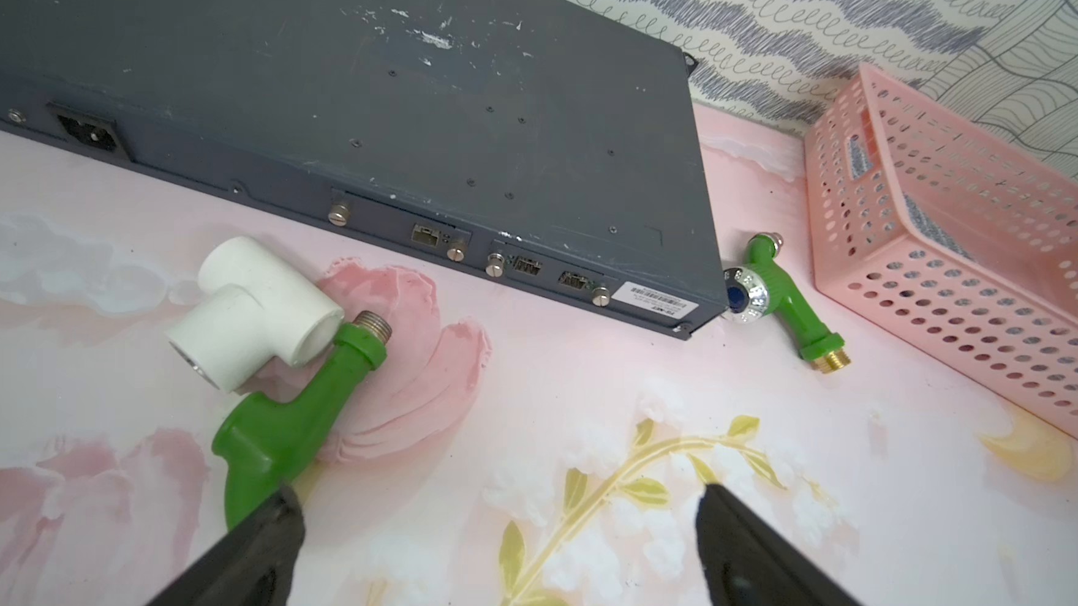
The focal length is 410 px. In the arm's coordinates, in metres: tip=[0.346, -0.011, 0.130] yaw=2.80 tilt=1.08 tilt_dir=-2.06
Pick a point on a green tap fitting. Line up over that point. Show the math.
Green tap fitting: at (268, 439)
Going straight down, the gripper lands at: (433, 540)
Error right in the picture ≈ -0.076 m
Error up in the picture ≈ 0.032 m
Picture right, in the arm's axes = (cos(yaw), sin(yaw)) = (cos(2.80), sin(2.80)) = (-0.942, 0.335)
Picture up, in the arm's axes = (-sin(yaw), cos(yaw)) = (-0.335, -0.942)
Move = error right · picture right + error up · picture up = -0.076 · (-0.942, 0.335) + 0.032 · (-0.335, -0.942) = (0.061, -0.056) m
Target = tip + move = (0.346, -0.011) + (0.061, -0.056) = (0.407, -0.067) m
Length of the move = √(0.061² + (-0.056)²) = 0.083 m
Already lined up (within 0.02 m)? 0.083 ≥ 0.02, so no
